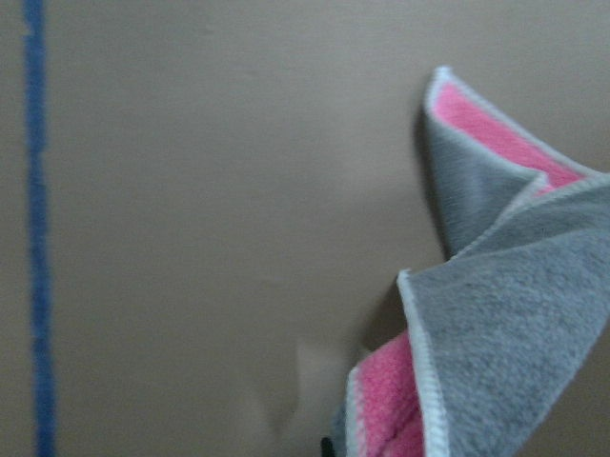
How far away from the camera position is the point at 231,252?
0.21 meters

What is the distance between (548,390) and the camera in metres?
0.15

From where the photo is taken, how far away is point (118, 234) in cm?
20.5

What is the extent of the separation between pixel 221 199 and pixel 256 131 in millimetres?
37

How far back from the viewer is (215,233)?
210 millimetres

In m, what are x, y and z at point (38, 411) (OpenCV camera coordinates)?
(-0.122, 0.085, 0.201)

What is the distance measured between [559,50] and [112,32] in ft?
0.74

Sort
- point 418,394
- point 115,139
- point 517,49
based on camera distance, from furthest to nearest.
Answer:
point 517,49, point 115,139, point 418,394

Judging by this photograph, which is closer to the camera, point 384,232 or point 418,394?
point 418,394

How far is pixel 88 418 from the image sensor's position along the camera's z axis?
0.20m

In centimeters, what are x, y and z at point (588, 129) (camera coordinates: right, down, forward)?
(14.8, -5.1, 23.0)

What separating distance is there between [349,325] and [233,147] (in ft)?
0.34

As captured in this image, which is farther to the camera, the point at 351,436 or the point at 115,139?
the point at 115,139

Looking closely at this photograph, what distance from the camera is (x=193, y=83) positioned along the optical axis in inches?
8.25

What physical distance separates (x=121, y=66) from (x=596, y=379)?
284mm

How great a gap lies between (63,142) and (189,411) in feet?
0.46

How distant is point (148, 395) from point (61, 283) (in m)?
0.07

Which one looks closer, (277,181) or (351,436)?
(351,436)

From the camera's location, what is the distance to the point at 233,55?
21.2 cm

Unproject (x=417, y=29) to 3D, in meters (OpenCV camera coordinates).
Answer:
(0.056, -0.100, 0.222)

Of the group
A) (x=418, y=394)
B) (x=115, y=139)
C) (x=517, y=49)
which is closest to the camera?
(x=418, y=394)

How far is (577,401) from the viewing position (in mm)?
227

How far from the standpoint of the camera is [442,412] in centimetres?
14.3
